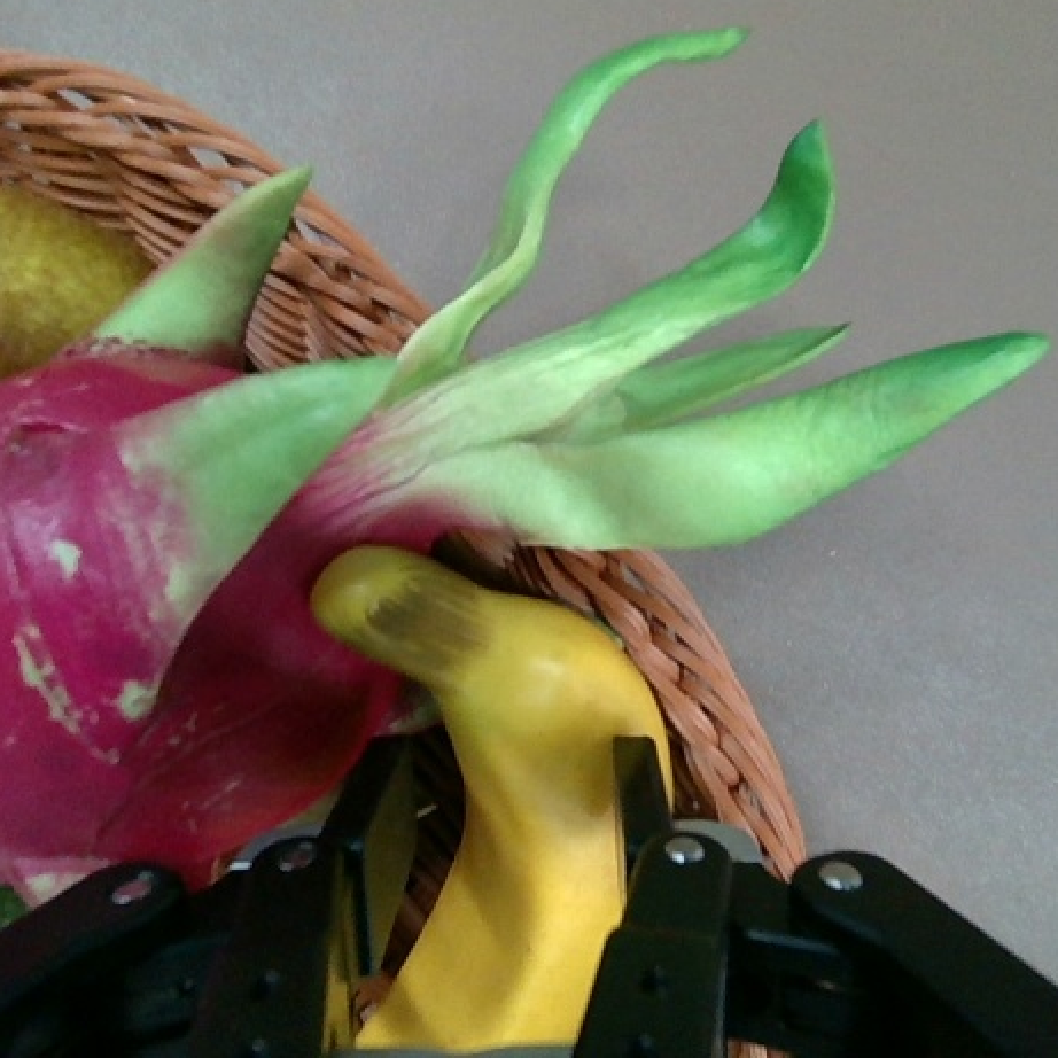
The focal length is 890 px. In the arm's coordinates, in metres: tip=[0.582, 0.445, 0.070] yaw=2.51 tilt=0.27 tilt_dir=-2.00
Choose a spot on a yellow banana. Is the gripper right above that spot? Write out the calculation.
Yellow banana: at (519, 760)
Spot straight below the gripper: (511, 834)
Error right in the picture ≈ 0.004 m
Error up in the picture ≈ 0.015 m
Picture right, in the arm's axes = (cos(yaw), sin(yaw)) = (cos(2.51), sin(2.51)) = (-0.807, 0.590)
Picture up, in the arm's axes = (-sin(yaw), cos(yaw)) = (-0.590, -0.807)
Move = error right × picture right + error up × picture up = 0.004 × (-0.807, 0.590) + 0.015 × (-0.590, -0.807) = (-0.012, -0.010) m
Target = tip + move = (0.582, 0.445) + (-0.012, -0.010) = (0.570, 0.435) m
Distance to move = √((-0.012)² + (-0.010)²) = 0.016 m
Lined up (within 0.02 m)? 0.016 < 0.02, so yes
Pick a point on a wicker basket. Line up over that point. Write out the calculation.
Wicker basket: at (733, 751)
Spot straight below the gripper: (511, 834)
Error right in the picture ≈ 0.043 m
Error up in the picture ≈ 0.013 m
Picture right, in the arm's axes = (cos(yaw), sin(yaw)) = (cos(2.51), sin(2.51)) = (-0.807, 0.590)
Picture up, in the arm's axes = (-sin(yaw), cos(yaw)) = (-0.590, -0.807)
Move = error right × picture right + error up × picture up = 0.043 × (-0.807, 0.590) + 0.013 × (-0.590, -0.807) = (-0.042, 0.015) m
Target = tip + move = (0.582, 0.445) + (-0.042, 0.015) = (0.540, 0.460) m
Distance to move = √((-0.042)² + 0.015²) = 0.045 m
Lined up to begin with (within 0.02 m)? 0.045 ≥ 0.02, so no
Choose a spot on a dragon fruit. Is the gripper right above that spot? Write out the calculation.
Dragon fruit: at (35, 620)
Spot straight below the gripper: (511, 834)
Error right in the picture ≈ -0.068 m
Error up in the picture ≈ 0.039 m
Picture right, in the arm's axes = (cos(yaw), sin(yaw)) = (cos(2.51), sin(2.51)) = (-0.807, 0.590)
Picture up, in the arm's axes = (-sin(yaw), cos(yaw)) = (-0.590, -0.807)
Move = error right × picture right + error up × picture up = -0.068 × (-0.807, 0.590) + 0.039 × (-0.590, -0.807) = (0.032, -0.072) m
Target = tip + move = (0.582, 0.445) + (0.032, -0.072) = (0.614, 0.373) m
Distance to move = √(0.032² + (-0.072)²) = 0.079 m
Lined up (within 0.02 m)? 0.079 ≥ 0.02, so no
